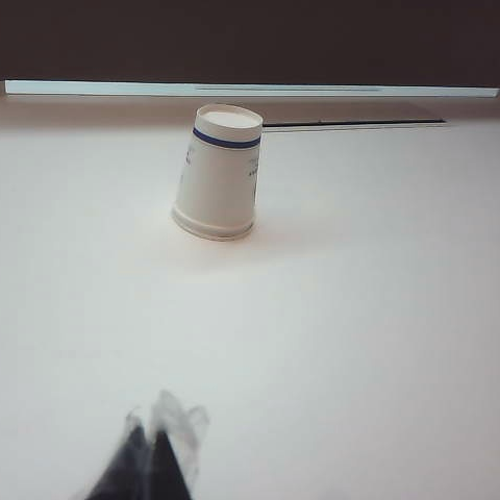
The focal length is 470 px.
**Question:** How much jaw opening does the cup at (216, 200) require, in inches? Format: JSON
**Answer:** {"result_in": 2.4}

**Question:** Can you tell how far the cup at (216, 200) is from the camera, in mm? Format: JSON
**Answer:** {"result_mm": 389}

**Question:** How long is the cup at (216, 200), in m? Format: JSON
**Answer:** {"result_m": 0.111}

